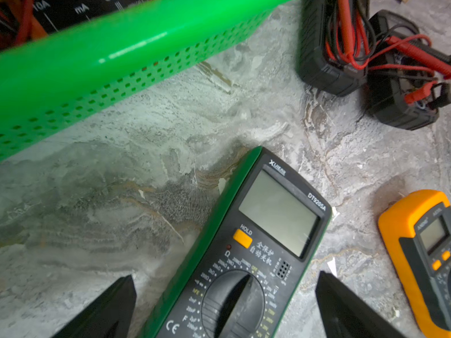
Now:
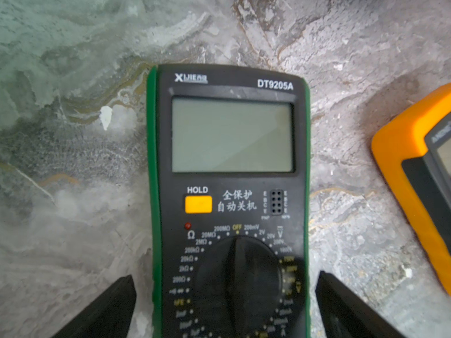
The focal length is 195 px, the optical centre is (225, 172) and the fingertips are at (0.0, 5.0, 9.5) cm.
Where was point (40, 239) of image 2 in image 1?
[171, 269]
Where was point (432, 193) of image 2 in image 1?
[416, 261]
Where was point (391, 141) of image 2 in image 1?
[393, 223]
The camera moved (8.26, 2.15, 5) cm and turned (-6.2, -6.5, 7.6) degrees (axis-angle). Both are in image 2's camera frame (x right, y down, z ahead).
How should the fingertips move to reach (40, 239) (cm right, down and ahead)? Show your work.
In image 1: (171, 269)
Lens distortion: small
With the camera's turn undone = (171, 269) rotated by (6.2, 6.5, -7.6) degrees = (207, 247)
Disparity in x = 207 - 40 = 167 px
Pixels from centre = 207 - 225 = -18 px
Depth = (focal length * move right - pixels from centre * move ahead) / disparity = (195 * 8.26 - (-18) * 5) / 167 = (1610.7 - (-90)) / 167 = 1700.7 / 167 = 10.2 cm
Right of the camera ≈ -9.7 cm
Down from the camera ≈ 3.3 cm
Offset = (right, down, depth) - fingertips = (-9.7, 3.3, 10.2) - (0.0, 5.0, 9.5) = (-9.7, -1.7, 0.7) cm
Would closing now pinch that exact spot? no
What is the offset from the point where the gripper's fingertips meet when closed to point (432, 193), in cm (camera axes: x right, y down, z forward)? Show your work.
In image 1: (416, 261)
Lens distortion: small
With the camera's turn undone = (416, 261) rotated by (6.2, 6.5, -7.6) degrees = (466, 217)
Disparity in x = 466 - 432 = 34 px
Pixels from centre = 466 - 225 = 241 px
Depth = (focal length * move right - pixels from centre * move ahead) / disparity = (195 * 8.26 - 241 * 5) / 34 = (1610.7 - 1205) / 34 = 405.7 / 34 = 11.9 cm
Right of the camera = (x - centre x) * depth / focal length = (432 - 225) * 11.9 / 195 = 12.6 cm
Down from the camera = (y - centre y) * depth / focal length = (193 - 172) * 11.9 / 195 = 1.3 cm
Offset = (right, down, depth) - fingertips = (12.6, 1.3, 11.9) - (0.0, 5.0, 9.5) = (12.6, -3.7, 2.4) cm
Would closing now pinch that exact spot? no
